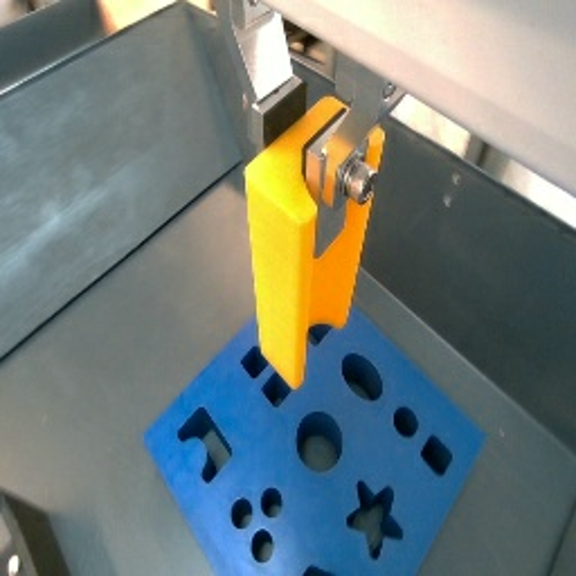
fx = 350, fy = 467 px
Let me know the depth of point x=248, y=444. (Unit: millimetres)
325
What's the range from the camera to point x=120, y=428? (Unit: millimetres)
390
distance from camera to point x=514, y=484? (Unit: millimetres)
344
Point x=484, y=370 or point x=570, y=291, which one's closer?
point x=570, y=291
Let me know the depth of point x=66, y=500. (Unit: millimetres)
358
camera to point x=480, y=48 distance pls
(Unit: millimetres)
61
